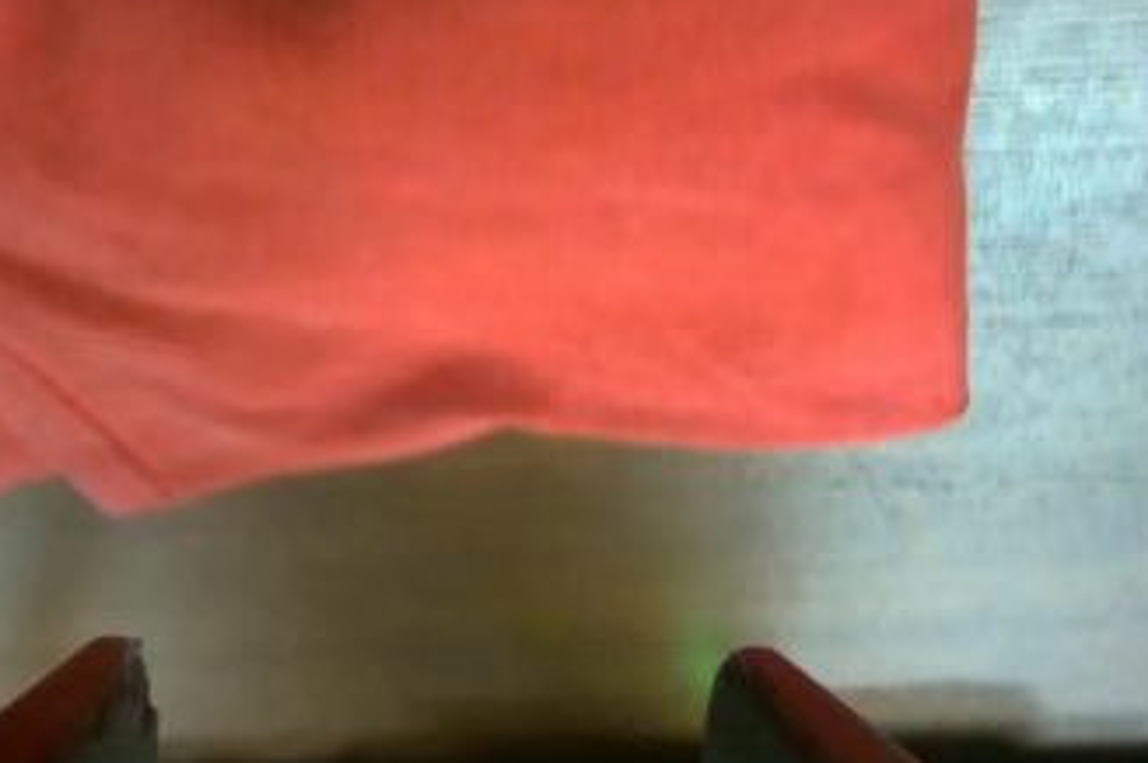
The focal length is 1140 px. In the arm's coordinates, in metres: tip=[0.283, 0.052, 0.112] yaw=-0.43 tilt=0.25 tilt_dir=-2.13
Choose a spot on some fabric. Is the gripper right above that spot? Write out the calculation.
Fabric: pixel (264, 61)
Spot straight below the gripper: (449, 174)
Offset right in the picture ≈ -0.024 m
Offset up in the picture ≈ 0.016 m
Picture right, in the arm's axes = (cos(yaw), sin(yaw)) = (cos(-0.43), sin(-0.43)) = (0.909, -0.417)
Picture up, in the arm's axes = (-sin(yaw), cos(yaw)) = (0.417, 0.909)
Move = offset right · picture right + offset up · picture up = -0.024 · (0.909, -0.417) + 0.016 · (0.417, 0.909) = (-0.015, 0.025) m
Target = tip + move = (0.283, 0.052) + (-0.015, 0.025) = (0.268, 0.077) m
Length of the move = √((-0.015)² + 0.025²) = 0.029 m
Lined up (within 0.02 m)? 0.029 ≥ 0.02, so no
